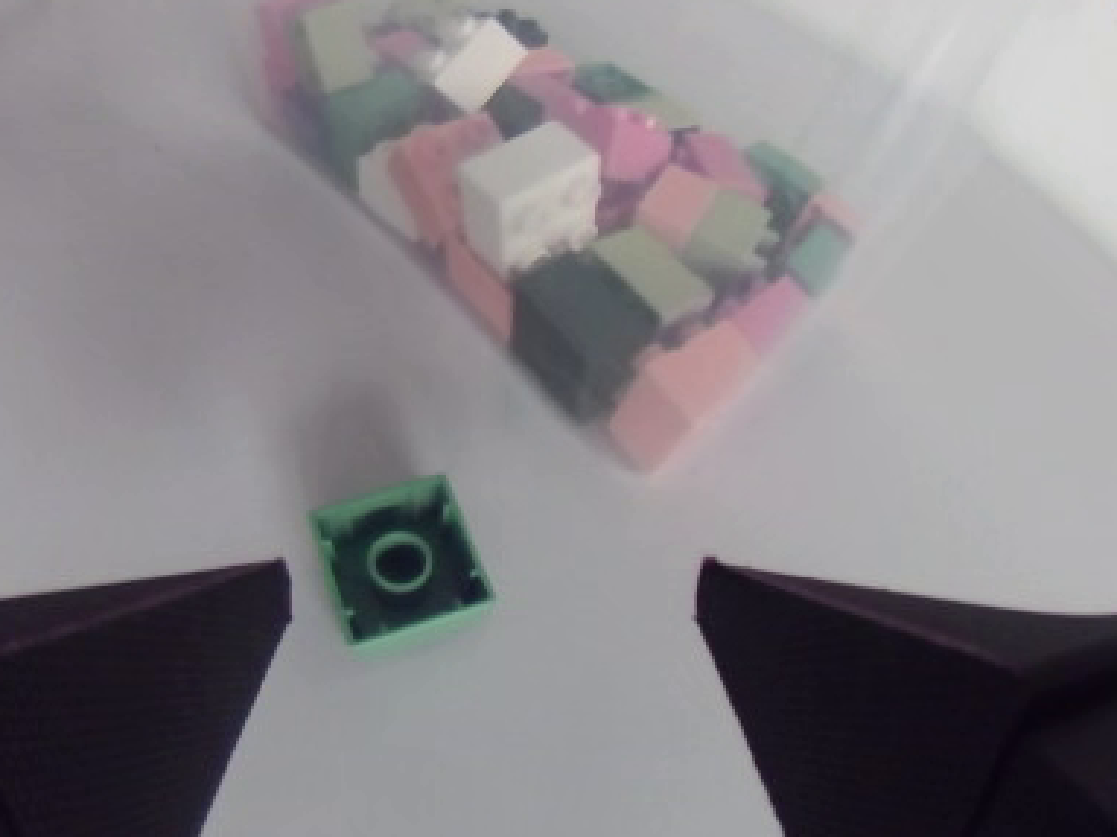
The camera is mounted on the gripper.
How far should the jaws open to grab the green brick at (x=401, y=567)? Use a full sentence. The breadth of the green brick at (x=401, y=567) is about 3.2 cm.
Camera-to-green brick at (x=401, y=567) range? Use a full sentence. From the lens, the green brick at (x=401, y=567) is about 13.8 cm away.
